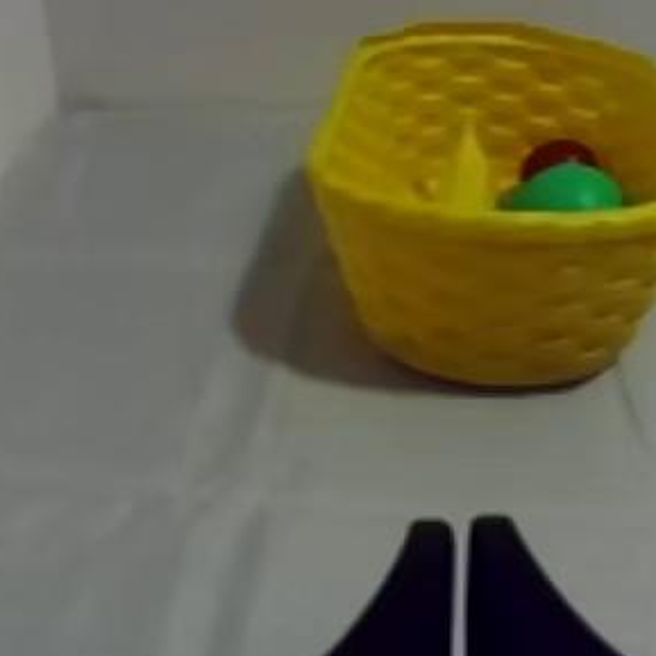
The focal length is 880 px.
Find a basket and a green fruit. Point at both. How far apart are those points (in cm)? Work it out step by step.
Basket: at (500, 296), depth ≈ 40.1 cm
Green fruit: at (570, 189), depth ≈ 49.2 cm
Gap in the image plane ≈ 7.9 cm
Depth gap = 49.2 - 40.1 = 9.1 cm
Total distance = √(gap in the image plane² + depth gap²) = √(7.9² + 9.1²) = 12.1 cm
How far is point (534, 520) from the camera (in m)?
0.384
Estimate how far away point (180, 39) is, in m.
0.680
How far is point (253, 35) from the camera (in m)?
0.677
